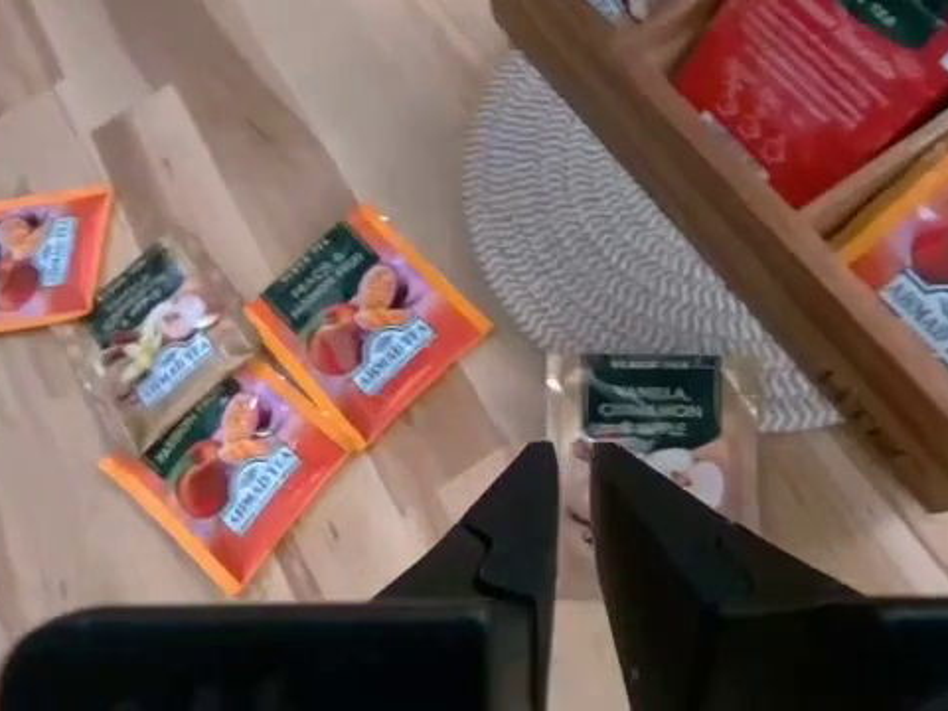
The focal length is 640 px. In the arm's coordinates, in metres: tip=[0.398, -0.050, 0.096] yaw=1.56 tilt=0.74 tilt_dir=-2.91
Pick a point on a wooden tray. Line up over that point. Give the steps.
Wooden tray: pixel (933, 433)
Spot straight below the gripper: (622, 522)
Offset right in the picture ≈ 0.080 m
Offset up in the picture ≈ 0.017 m
Picture right, in the arm's axes = (cos(yaw), sin(yaw)) = (cos(1.56), sin(1.56)) = (0.011, 1.000)
Picture up, in the arm's axes = (-sin(yaw), cos(yaw)) = (-1.000, 0.011)
Move = offset right · picture right + offset up · picture up = 0.080 · (0.011, 1.000) + 0.017 · (-1.000, 0.011) = (-0.016, 0.080) m
Target = tip + move = (0.398, -0.050) + (-0.016, 0.080) = (0.382, 0.030) m
Distance to move = √((-0.016)² + 0.080²) = 0.082 m
Lined up before the move (within 0.02 m)? 0.082 ≥ 0.02, so no
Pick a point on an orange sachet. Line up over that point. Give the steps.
Orange sachet: pixel (24, 243)
Spot straight below the gripper: (622, 522)
Offset right in the picture ≈ -0.245 m
Offset up in the picture ≈ 0.116 m
Picture right, in the arm's axes = (cos(yaw), sin(yaw)) = (cos(1.56), sin(1.56)) = (0.011, 1.000)
Picture up, in the arm's axes = (-sin(yaw), cos(yaw)) = (-1.000, 0.011)
Move = offset right · picture right + offset up · picture up = -0.245 · (0.011, 1.000) + 0.116 · (-1.000, 0.011) = (-0.119, -0.244) m
Target = tip + move = (0.398, -0.050) + (-0.119, -0.244) = (0.279, -0.294) m
Distance to move = √((-0.119)² + (-0.244)²) = 0.271 m
Lined up before the move (within 0.02 m)? 0.271 ≥ 0.02, so no
